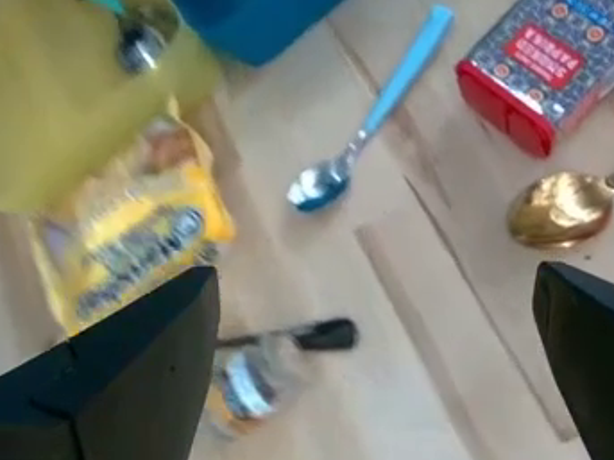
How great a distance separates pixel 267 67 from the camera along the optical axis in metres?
0.405

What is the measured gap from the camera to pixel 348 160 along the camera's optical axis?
366mm

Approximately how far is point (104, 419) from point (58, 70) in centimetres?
46.9

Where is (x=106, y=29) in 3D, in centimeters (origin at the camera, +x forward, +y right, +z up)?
(46.4, -16.0, 16.1)

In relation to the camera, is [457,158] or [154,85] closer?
[457,158]

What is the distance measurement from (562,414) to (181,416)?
0.861 feet

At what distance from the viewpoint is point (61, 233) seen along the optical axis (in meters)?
0.382

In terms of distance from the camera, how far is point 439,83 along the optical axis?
35.6 centimetres

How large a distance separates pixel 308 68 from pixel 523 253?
186 millimetres

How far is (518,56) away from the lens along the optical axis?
0.296 m

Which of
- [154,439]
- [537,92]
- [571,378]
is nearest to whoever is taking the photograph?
[154,439]

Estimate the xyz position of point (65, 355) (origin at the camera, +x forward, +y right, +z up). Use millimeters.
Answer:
(73, -29, -15)

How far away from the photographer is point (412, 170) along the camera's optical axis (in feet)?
1.151

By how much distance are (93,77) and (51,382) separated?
1.433ft

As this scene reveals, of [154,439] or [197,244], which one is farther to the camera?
[197,244]

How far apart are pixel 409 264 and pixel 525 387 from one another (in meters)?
0.091

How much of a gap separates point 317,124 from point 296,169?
0.108 ft

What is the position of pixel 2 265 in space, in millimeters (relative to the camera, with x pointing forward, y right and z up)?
(453, -230, -26)

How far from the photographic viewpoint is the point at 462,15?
0.360 meters

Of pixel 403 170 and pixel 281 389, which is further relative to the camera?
pixel 403 170

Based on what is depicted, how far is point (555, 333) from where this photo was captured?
0.108 m

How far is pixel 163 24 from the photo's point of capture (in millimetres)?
438

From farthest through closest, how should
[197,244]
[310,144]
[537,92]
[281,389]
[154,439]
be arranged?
[310,144]
[197,244]
[281,389]
[537,92]
[154,439]
